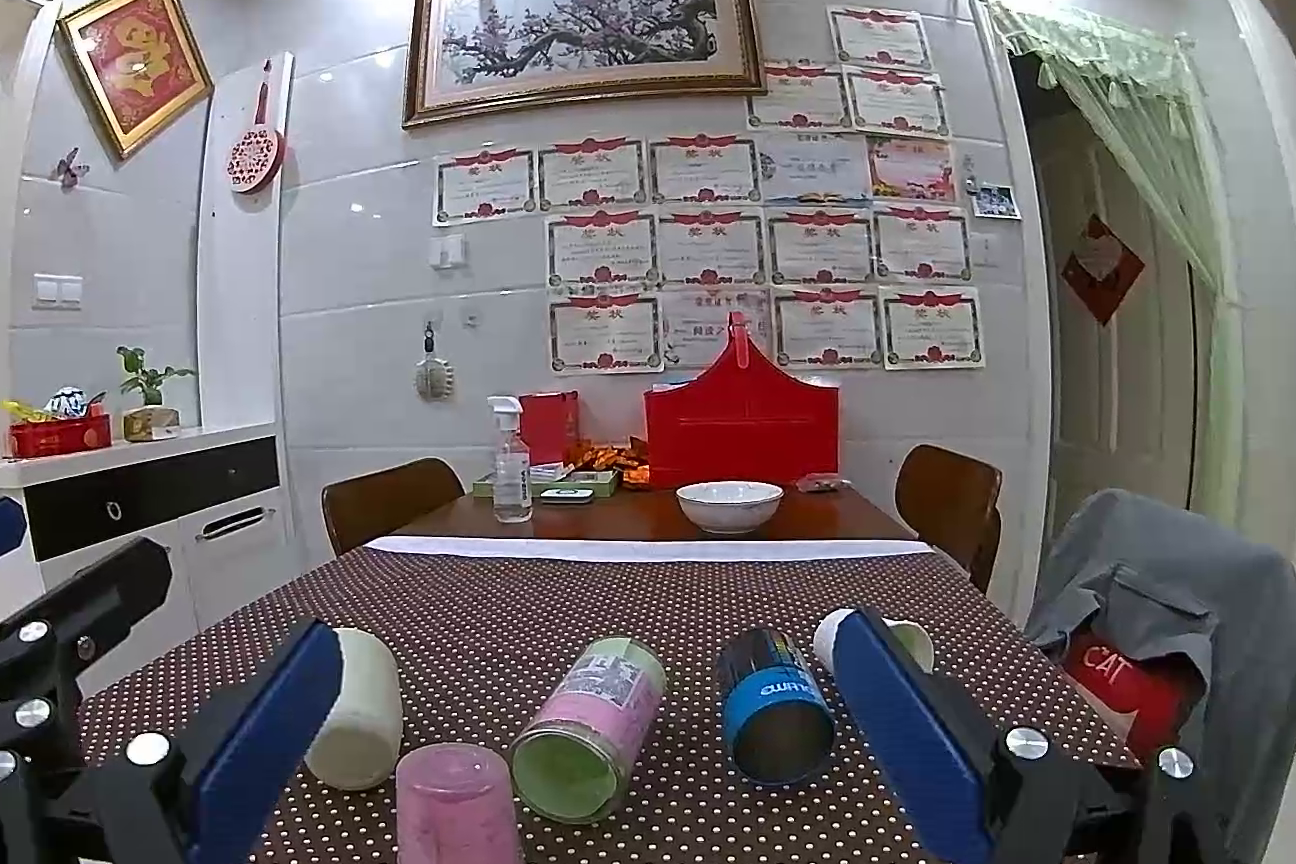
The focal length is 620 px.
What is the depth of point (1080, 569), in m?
0.638
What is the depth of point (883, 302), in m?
1.352
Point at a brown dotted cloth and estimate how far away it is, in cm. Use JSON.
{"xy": [685, 846], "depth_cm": 28.5}
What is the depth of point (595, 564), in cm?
80.0
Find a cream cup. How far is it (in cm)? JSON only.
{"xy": [357, 708], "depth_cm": 33.2}
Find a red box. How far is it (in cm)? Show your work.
Pixel: (742, 433)
Edges: (644, 402), (839, 397)
Size in the image = sqrt((839 - 644)^2 + (402 - 397)^2) = 195 px
True size ≈ 41.5 cm
Distance from the camera = focal length * true size / size in the image = 620 * 41.5 / 195 = 131.9 cm
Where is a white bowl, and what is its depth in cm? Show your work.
Pixel: (727, 506)
Edges: (680, 508), (777, 508)
Size in the image = 777 - 680 = 97 px
True size ≈ 14.9 cm
Distance from the camera = focal length * true size / size in the image = 620 * 14.9 / 97 = 95.2 cm
